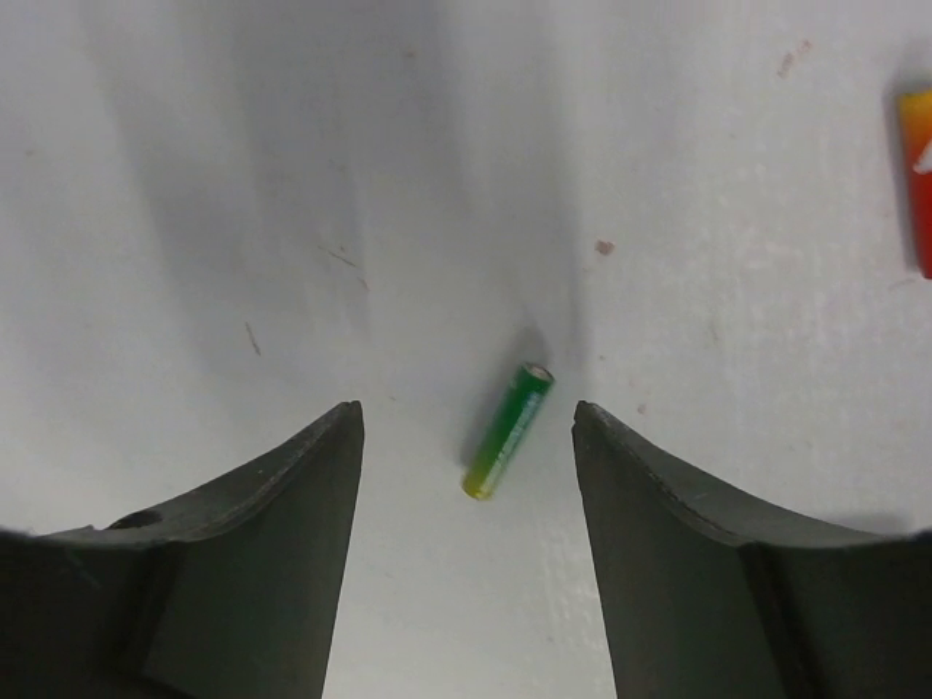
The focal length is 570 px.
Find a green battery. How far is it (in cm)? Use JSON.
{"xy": [532, 382], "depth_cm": 15.8}
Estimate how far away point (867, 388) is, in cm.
14.9
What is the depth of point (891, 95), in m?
0.13
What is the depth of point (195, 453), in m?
0.19
